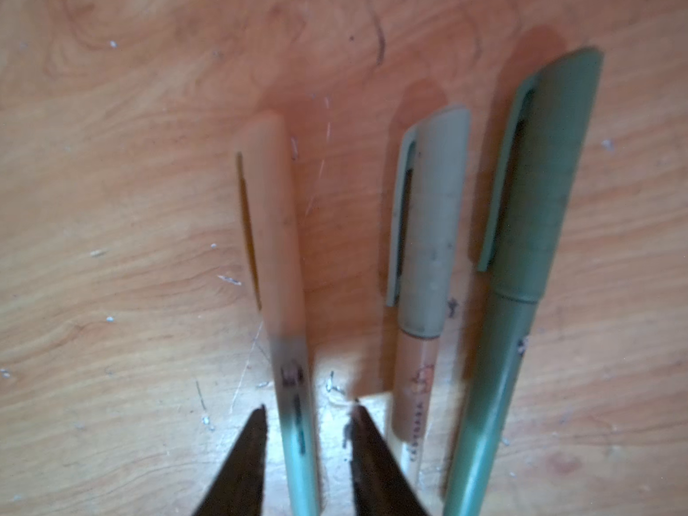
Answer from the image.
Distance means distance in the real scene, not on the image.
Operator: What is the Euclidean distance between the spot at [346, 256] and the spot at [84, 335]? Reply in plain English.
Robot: 10.7 cm
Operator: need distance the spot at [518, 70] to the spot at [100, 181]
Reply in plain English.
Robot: Straight line: 13.4 cm.
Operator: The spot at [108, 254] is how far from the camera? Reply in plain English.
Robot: It's 10.0 cm away.
